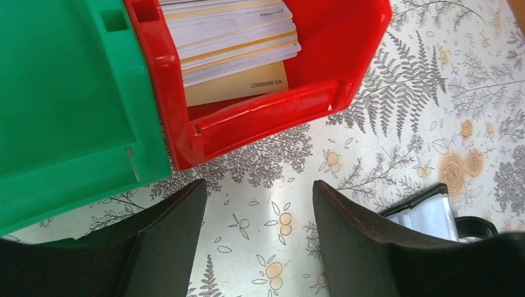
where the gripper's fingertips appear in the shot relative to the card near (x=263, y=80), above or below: below
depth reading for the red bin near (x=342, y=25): 15.2 centimetres
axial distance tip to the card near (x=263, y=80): 7.5 centimetres
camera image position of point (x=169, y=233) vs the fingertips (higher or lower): lower
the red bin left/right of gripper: right
